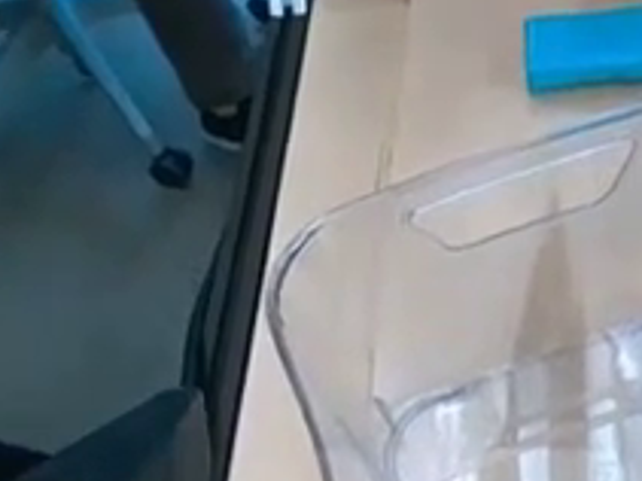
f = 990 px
1. please estimate depth for the spot at (34, 53)
A rough figure will do. Write numbers in words.
One thousand eight hundred sixty-five millimetres
2. Tell me how far into the scene the spot at (491, 287) sits, measured from the camera. A rough figure will do. Write numbers in words.
Three hundred fifty-four millimetres
3. Tell me whether the spot at (512, 98) is closer to the camera than the spot at (588, 385). (Y/N)
N
4. Say the depth of the spot at (573, 153). A rough figure will do. Write numbers in words.
Three hundred three millimetres
5. Say the depth of the spot at (126, 336). A rough figure will do. Write numbers in words.
One thousand four hundred ninety-eight millimetres
6. how far away is the spot at (591, 336) from the spot at (126, 336)
A rough figure will do. Write numbers in words.
One thousand two hundred two millimetres
